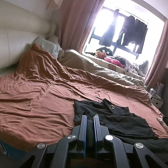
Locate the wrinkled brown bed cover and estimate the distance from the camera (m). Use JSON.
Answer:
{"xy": [27, 103], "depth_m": 0.468}

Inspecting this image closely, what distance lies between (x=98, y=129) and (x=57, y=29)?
76.65 inches

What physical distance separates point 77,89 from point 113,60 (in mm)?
1466

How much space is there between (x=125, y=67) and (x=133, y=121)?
1.664 m

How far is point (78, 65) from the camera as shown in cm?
129.5

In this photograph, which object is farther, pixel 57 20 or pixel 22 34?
pixel 57 20

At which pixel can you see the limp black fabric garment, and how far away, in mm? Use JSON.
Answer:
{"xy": [114, 117], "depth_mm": 554}

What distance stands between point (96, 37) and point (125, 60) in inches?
40.94

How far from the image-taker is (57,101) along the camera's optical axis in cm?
59.1

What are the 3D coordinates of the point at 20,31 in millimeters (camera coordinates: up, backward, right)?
(577, -783, -682)

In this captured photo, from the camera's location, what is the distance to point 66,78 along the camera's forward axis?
97.6 centimetres

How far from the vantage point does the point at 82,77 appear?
1.108 metres

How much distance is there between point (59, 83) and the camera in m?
0.841

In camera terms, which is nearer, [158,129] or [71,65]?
[158,129]

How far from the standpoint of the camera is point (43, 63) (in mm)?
903

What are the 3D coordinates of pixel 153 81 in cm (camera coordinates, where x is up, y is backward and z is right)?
(8.7, -176.6, 149.0)

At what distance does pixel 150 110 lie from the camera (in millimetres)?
893

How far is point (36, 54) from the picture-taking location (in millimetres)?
935

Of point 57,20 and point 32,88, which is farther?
point 57,20
